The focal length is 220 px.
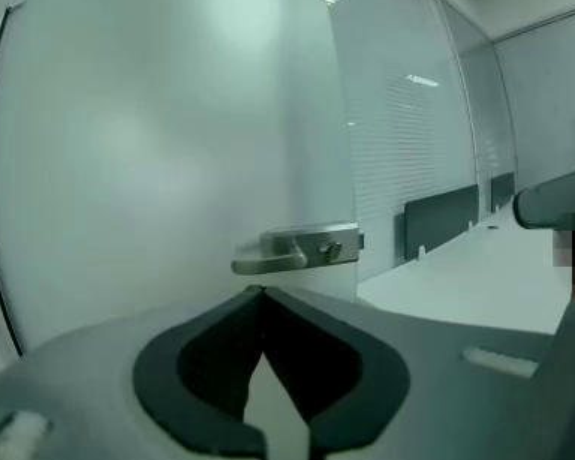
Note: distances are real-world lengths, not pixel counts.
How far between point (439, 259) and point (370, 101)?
0.658 metres

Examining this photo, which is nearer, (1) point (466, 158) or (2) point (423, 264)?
(2) point (423, 264)

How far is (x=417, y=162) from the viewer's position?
0.850 meters

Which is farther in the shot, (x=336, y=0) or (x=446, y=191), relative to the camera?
(x=446, y=191)

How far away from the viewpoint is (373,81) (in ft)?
2.252

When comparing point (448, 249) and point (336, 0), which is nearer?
point (336, 0)

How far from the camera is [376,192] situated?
76.4 cm

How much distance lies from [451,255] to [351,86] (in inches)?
29.90

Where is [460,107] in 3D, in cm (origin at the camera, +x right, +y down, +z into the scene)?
(98.9, -61.8, 99.1)

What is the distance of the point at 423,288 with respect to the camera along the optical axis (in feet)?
2.251

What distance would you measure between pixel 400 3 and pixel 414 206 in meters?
0.984

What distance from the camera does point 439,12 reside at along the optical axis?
86.8 centimetres

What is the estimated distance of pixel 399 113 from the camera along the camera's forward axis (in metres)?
0.766

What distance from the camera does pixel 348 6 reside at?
1.924 feet

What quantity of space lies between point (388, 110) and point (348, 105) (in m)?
0.206

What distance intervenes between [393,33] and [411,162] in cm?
56.7

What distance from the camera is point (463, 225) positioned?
3.358 ft

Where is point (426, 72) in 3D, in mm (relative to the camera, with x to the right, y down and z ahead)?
(683, -693, 825)

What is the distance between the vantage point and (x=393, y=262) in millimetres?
861

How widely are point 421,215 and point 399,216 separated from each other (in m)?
0.096

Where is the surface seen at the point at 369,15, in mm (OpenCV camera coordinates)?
(364, -825, 634)
